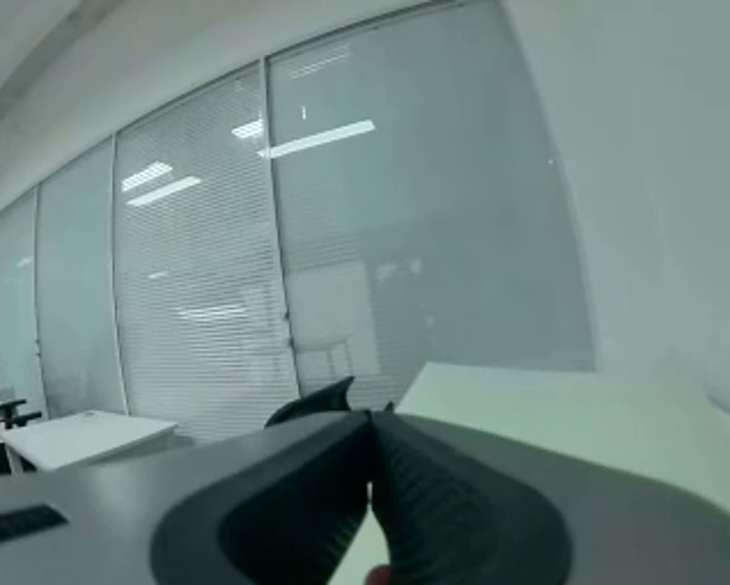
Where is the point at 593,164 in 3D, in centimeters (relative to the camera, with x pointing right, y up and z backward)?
(78.9, 42.1, -99.9)

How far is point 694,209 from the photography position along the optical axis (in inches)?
28.35

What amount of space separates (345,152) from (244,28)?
1.003 metres

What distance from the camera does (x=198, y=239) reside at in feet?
4.916

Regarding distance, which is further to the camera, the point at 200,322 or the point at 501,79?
the point at 200,322

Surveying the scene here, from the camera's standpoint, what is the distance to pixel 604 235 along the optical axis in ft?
3.264

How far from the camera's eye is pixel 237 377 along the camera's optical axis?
1434 millimetres

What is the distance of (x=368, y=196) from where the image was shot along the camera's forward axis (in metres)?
1.258

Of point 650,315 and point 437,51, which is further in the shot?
point 437,51

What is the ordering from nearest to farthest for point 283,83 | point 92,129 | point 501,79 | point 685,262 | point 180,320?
point 685,262 < point 501,79 < point 283,83 < point 180,320 < point 92,129

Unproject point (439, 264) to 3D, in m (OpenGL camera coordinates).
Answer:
(0.259, 0.093, -1.184)

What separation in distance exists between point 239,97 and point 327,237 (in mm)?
864

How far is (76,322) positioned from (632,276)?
9.123 ft

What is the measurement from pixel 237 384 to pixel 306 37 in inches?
62.69

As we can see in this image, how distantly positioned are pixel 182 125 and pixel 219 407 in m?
1.407

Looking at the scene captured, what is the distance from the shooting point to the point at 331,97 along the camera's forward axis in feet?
4.288

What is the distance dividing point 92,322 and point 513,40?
2.576 meters

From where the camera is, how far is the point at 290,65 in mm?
1370

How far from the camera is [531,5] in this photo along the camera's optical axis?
1037mm

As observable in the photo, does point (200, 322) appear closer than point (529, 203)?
No

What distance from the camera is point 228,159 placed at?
145.4cm

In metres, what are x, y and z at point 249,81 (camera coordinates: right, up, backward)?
(-0.573, 1.004, -1.433)

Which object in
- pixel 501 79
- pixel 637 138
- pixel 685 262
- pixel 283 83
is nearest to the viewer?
pixel 685 262
